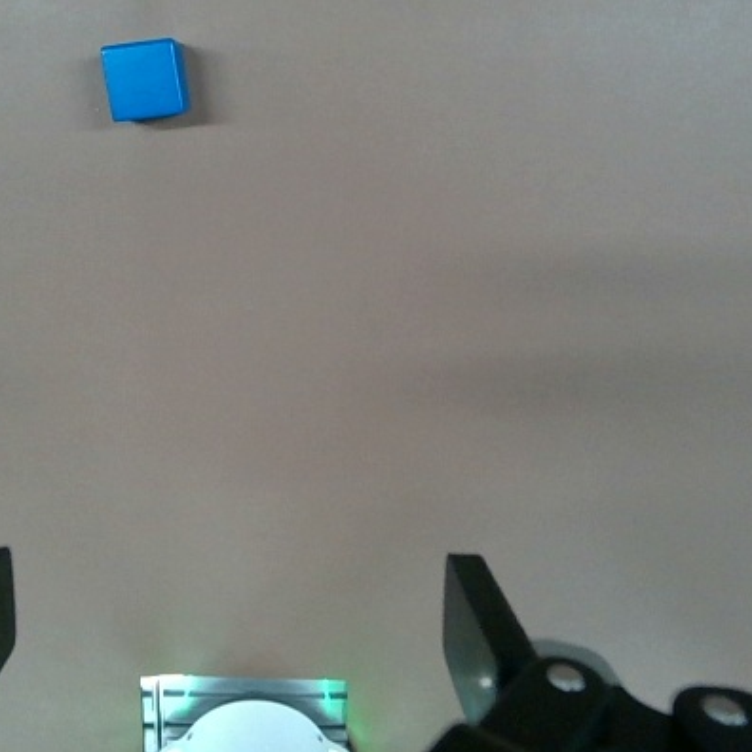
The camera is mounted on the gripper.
(1) What is the forward (approach-axis) distance from the jaw tips to the blue block seen at (143,73)?
Solution: The blue block seen at (143,73): 35.1 centimetres.
(2) pointing at the blue block seen at (143,73): required horizontal and vertical move
Solution: Move 8.1 centimetres left and 17.5 centimetres up to align with the blue block seen at (143,73).
